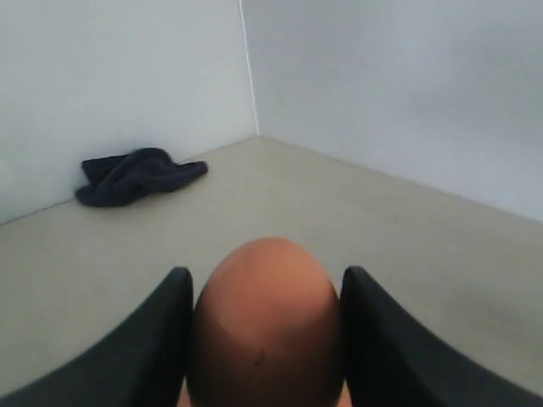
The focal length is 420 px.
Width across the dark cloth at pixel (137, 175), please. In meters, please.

about 0.077 m

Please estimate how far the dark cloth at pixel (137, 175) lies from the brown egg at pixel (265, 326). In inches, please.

about 22.9 in

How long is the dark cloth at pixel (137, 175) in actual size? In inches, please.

about 8.3 in

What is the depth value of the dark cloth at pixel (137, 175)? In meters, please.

about 0.636 m

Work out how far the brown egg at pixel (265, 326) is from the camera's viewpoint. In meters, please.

about 0.092 m

